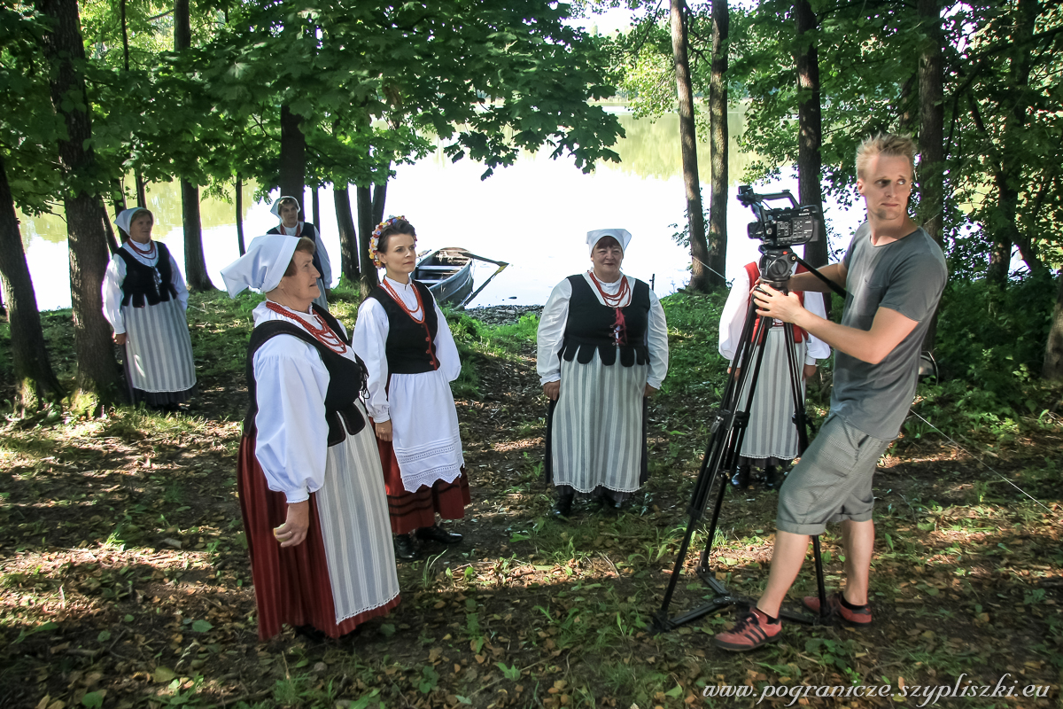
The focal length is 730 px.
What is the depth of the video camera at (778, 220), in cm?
276.4
